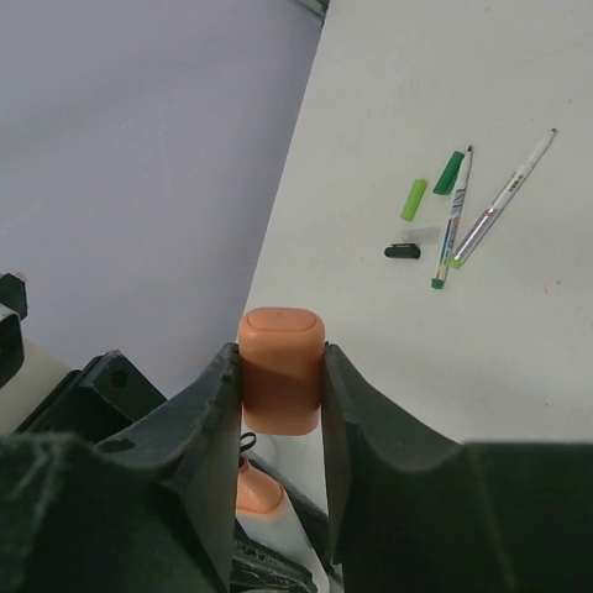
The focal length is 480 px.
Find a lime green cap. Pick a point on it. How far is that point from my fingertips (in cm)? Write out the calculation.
Where the fingertips would meet: pixel (283, 357), depth ≈ 14.9 cm
Lime green cap: pixel (414, 198), depth ≈ 47.6 cm
Forward = object depth − fingertip depth = 47.6 − 14.9 = 32.7 cm
Right of the fingertips ≈ 12.6 cm
Down from the fingertips ≈ -11.8 cm
Straight-line distance = √(forward² + right² + down²) = √(32.7² + 12.6² + (-11.8)²) = 37.0 cm
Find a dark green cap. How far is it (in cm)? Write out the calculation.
Position in the image: (450, 172)
Opposite edges: (439, 194), (460, 152)
Span in the image = √((460 − 439)² + (194 − 152)²) = 47 px
Physical span ≈ 4.1 cm
Depth = focal length × physical span ÷ span in the image = 480 × 4.1 ÷ 47 = 41.9 cm
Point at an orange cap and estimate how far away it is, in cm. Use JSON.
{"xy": [283, 372], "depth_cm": 13.2}
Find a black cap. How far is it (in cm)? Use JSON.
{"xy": [402, 251], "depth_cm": 46.8}
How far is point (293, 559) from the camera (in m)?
0.191
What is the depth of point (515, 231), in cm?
37.7
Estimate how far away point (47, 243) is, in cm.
68.3
